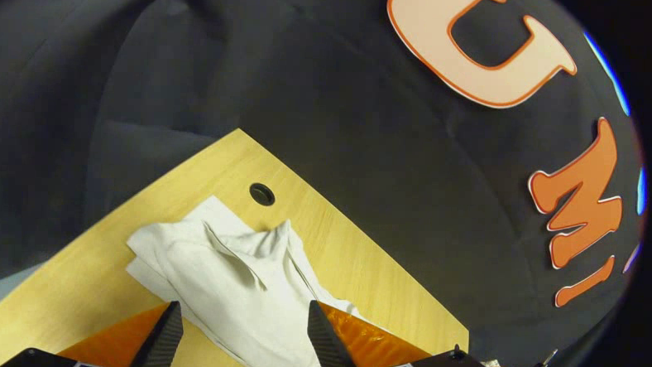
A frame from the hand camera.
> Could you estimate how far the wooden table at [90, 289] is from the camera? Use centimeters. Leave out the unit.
17.6
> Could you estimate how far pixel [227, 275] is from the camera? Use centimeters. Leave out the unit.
31.6
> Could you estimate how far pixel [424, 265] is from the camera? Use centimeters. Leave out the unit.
67.6
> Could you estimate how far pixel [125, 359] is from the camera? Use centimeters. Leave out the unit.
5.5
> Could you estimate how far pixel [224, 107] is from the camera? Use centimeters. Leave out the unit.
53.8
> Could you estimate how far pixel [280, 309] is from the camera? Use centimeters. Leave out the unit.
33.8
